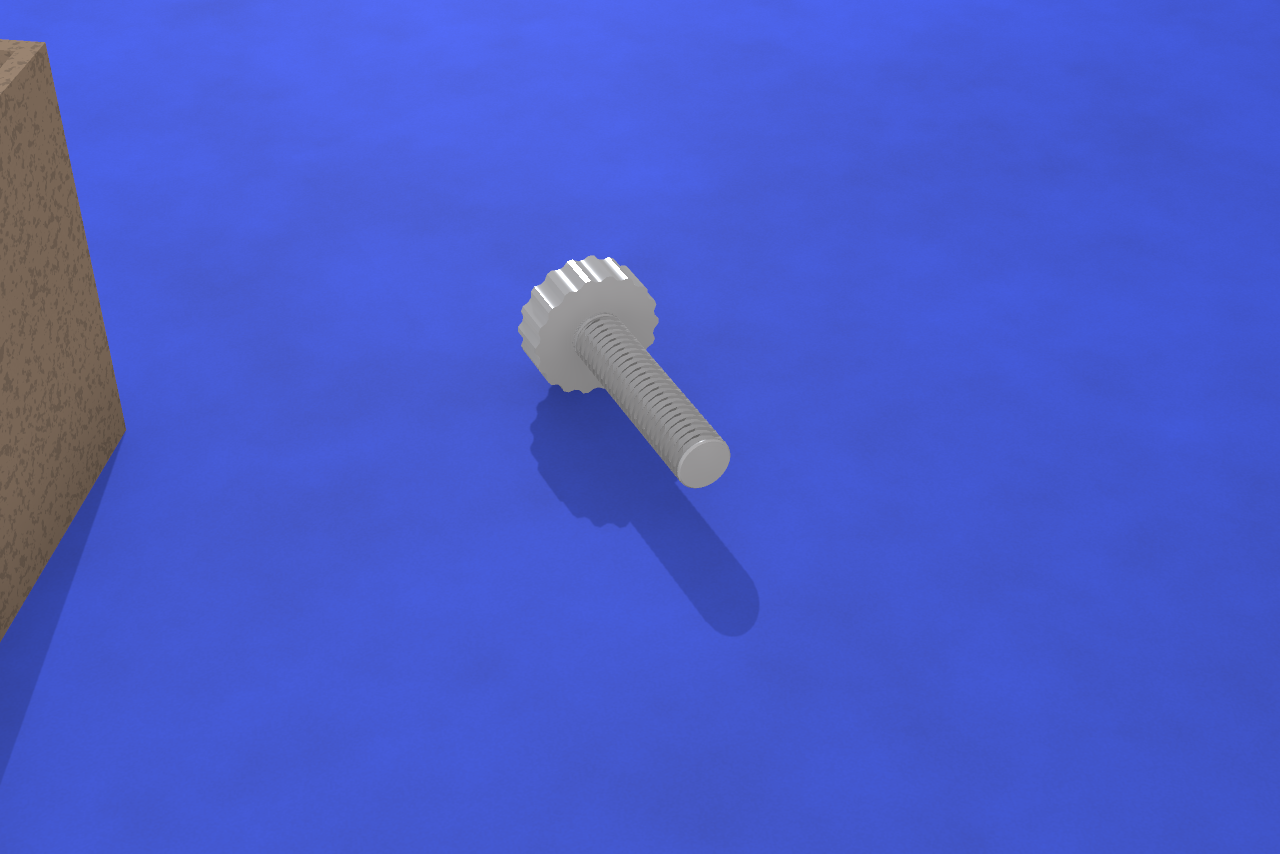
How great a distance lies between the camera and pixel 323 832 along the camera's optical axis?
1.456 ft

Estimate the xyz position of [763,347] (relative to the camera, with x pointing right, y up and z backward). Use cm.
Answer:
(3.7, 2.4, -59.0)

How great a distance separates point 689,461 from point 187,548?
0.13 meters

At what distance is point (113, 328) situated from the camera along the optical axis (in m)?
0.60

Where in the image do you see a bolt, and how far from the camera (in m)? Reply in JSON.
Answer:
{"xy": [606, 348], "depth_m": 0.548}

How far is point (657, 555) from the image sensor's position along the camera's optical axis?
51.7 centimetres

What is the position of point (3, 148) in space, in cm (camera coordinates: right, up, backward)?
(-15.0, 6.6, -47.0)

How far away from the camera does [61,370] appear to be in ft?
1.69

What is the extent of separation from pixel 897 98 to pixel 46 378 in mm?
334

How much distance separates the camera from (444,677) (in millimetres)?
482

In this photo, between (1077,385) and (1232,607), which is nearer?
(1232,607)

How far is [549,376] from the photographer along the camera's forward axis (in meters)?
0.56

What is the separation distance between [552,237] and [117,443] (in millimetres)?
158

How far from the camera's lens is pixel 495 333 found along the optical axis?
0.60m

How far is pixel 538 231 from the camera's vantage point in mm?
642

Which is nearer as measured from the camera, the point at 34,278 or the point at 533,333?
the point at 34,278

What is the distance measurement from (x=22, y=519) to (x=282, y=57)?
289mm

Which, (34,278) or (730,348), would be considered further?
(730,348)
